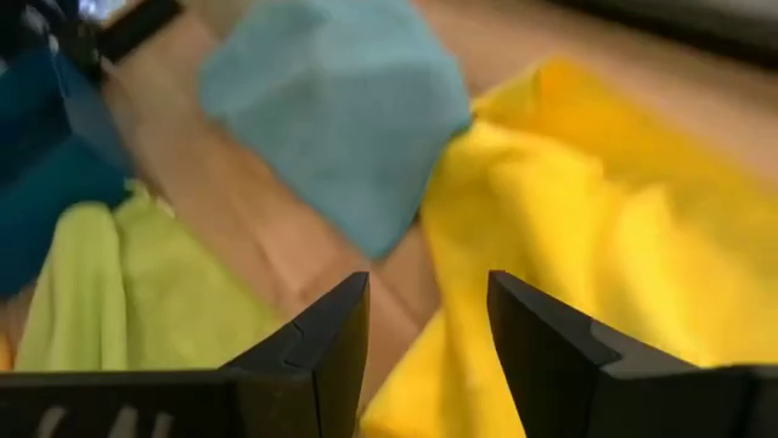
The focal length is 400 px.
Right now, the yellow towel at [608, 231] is 4.9in from the gripper tips.
